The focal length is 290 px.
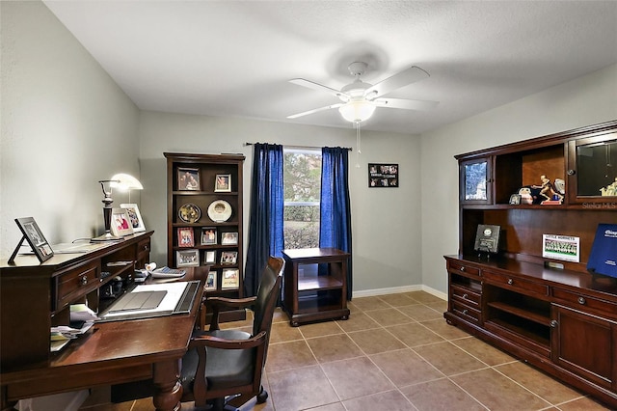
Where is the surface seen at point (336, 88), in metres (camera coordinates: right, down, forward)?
(0.28, -1.16, 2.88)

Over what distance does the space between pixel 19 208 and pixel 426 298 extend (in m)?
4.58

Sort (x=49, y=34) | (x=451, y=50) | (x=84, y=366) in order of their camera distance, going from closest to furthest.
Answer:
(x=84, y=366), (x=49, y=34), (x=451, y=50)

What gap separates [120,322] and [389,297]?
3.77 metres

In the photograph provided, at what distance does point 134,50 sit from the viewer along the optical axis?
2.19m

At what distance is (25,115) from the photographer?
151 centimetres

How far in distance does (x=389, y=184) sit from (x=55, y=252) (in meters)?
4.15

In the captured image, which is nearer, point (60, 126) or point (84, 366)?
point (84, 366)

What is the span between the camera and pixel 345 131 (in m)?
4.43

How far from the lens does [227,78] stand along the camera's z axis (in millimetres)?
2672

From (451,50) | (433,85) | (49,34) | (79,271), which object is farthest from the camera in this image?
(433,85)

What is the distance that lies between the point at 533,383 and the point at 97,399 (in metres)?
3.36

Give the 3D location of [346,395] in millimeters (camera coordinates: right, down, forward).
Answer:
(288, 1431, 2186)

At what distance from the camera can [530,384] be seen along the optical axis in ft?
7.48

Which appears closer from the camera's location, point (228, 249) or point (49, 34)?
point (49, 34)

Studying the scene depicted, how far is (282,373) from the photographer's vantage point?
97.1 inches

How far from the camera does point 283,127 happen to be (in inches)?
162

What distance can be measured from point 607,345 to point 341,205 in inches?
115

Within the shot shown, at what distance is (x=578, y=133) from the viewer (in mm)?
2383

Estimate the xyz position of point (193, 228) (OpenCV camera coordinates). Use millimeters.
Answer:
(-1456, 286, 3656)

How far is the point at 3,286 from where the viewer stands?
1.08m

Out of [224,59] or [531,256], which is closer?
[224,59]

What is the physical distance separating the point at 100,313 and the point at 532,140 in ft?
12.1
